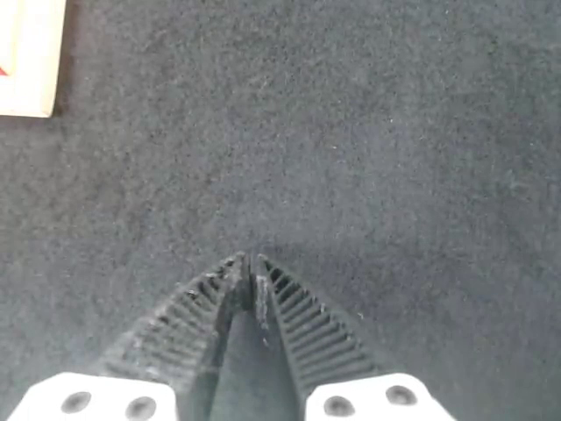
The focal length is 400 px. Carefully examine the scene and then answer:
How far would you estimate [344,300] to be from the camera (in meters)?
0.14

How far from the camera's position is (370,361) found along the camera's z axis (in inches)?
3.36

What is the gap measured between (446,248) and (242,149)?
0.259ft

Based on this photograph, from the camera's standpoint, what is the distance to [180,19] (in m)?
0.14

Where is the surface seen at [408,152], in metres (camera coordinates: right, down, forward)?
(0.047, -0.018, 0.141)

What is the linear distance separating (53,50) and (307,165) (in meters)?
0.10

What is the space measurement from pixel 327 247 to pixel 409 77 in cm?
6.8

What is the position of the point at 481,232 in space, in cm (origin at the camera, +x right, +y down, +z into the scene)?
(7.2, 1.0, 13.9)

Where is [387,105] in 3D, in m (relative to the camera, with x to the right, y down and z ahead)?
(0.040, -0.035, 0.142)

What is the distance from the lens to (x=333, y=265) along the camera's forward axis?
0.14 meters

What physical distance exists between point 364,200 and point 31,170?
4.54 inches

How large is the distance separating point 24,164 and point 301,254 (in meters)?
0.10

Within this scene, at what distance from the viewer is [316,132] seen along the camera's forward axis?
0.462ft

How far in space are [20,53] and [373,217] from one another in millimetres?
131

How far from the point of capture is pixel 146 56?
0.463 ft

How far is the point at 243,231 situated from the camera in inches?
5.44

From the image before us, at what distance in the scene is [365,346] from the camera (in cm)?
8.8

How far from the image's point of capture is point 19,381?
0.14 meters
